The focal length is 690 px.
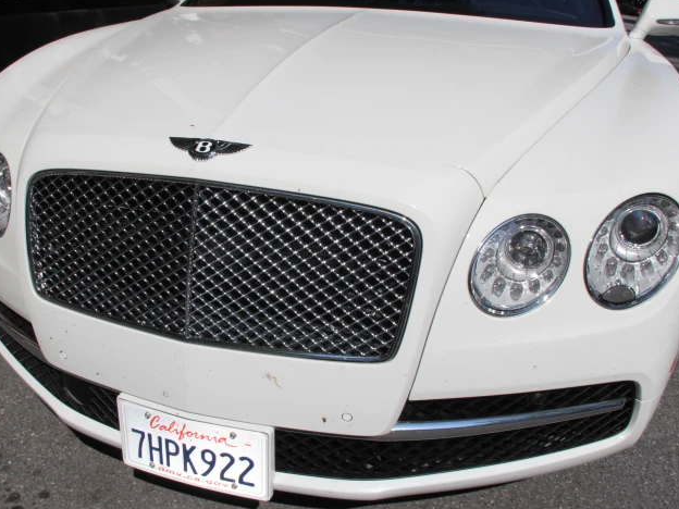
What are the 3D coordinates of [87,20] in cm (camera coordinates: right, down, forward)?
(-334, -311, 910)

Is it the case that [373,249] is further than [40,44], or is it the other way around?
[40,44]

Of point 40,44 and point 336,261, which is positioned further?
point 40,44

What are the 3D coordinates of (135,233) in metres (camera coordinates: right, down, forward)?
(-0.50, -0.05, 1.67)

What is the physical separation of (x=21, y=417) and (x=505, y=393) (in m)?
1.71

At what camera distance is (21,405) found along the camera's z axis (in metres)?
2.45

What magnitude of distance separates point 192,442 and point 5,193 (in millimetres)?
882

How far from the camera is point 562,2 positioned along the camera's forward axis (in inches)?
114

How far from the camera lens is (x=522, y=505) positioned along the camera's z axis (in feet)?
6.97

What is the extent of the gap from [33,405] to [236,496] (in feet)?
3.28

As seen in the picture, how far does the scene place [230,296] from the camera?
1621 millimetres

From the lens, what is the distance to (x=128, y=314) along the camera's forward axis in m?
1.69

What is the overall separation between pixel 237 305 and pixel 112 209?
1.33 feet

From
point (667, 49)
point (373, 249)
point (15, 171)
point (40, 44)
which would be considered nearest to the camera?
point (373, 249)

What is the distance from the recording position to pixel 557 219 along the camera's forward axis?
1.61 m

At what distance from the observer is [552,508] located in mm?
2112

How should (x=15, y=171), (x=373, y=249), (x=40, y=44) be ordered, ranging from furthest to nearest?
(x=40, y=44) → (x=15, y=171) → (x=373, y=249)

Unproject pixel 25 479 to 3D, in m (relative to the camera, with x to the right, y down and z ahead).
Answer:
(-0.98, 0.70, 2.11)

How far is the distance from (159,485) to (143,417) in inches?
20.7

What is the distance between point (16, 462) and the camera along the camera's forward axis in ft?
7.14

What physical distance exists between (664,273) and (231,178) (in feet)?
3.38

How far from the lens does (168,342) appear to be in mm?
1618
